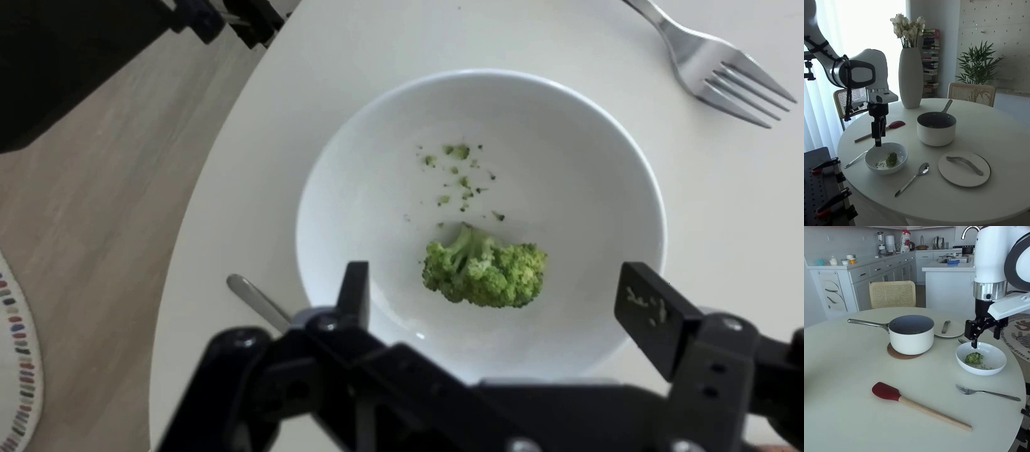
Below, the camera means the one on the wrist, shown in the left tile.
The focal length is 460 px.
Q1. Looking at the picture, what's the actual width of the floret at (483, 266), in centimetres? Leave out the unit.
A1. 4.1

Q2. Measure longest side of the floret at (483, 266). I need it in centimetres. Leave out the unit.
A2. 7.0

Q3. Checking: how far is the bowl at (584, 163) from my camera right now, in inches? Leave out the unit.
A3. 9.3

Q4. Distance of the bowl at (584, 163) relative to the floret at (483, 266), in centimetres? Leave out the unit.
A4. 7.6

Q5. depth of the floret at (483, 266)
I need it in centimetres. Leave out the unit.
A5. 26.0

